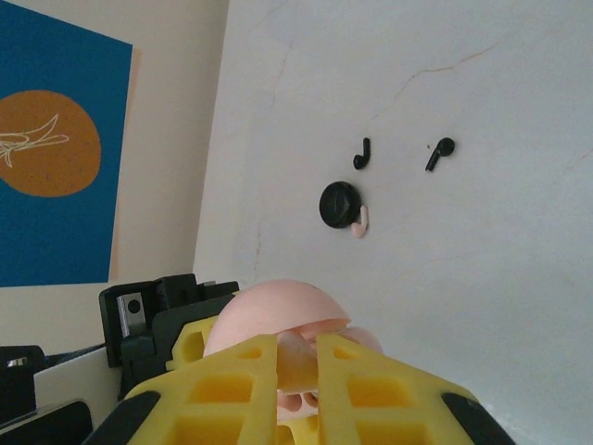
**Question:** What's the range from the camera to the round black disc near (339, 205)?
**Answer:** ~14.5in.

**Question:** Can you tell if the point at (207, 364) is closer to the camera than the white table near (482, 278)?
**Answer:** Yes.

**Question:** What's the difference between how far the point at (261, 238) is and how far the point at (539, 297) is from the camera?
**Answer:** ~10.2in.

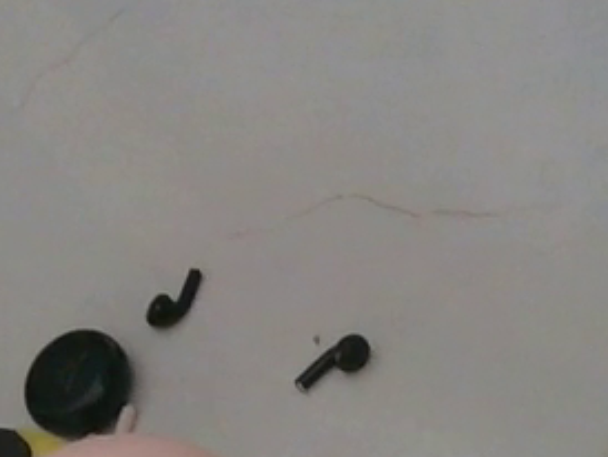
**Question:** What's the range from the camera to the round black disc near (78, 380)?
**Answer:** ~14.0in.

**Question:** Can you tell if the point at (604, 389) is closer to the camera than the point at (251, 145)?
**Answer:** Yes.

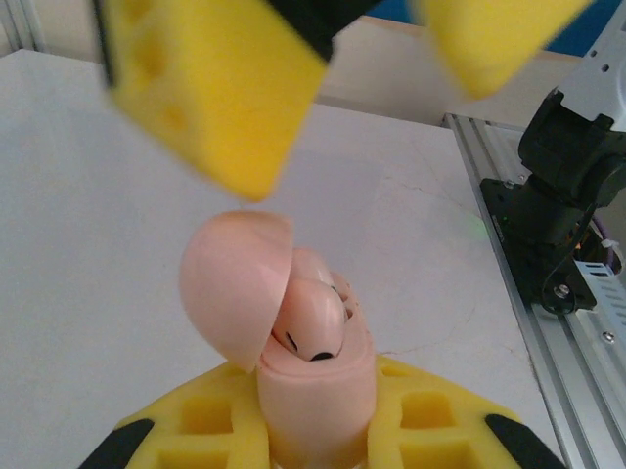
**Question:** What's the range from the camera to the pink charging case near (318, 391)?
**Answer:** ~2.2in.

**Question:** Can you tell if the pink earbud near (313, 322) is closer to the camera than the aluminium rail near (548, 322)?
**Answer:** Yes.

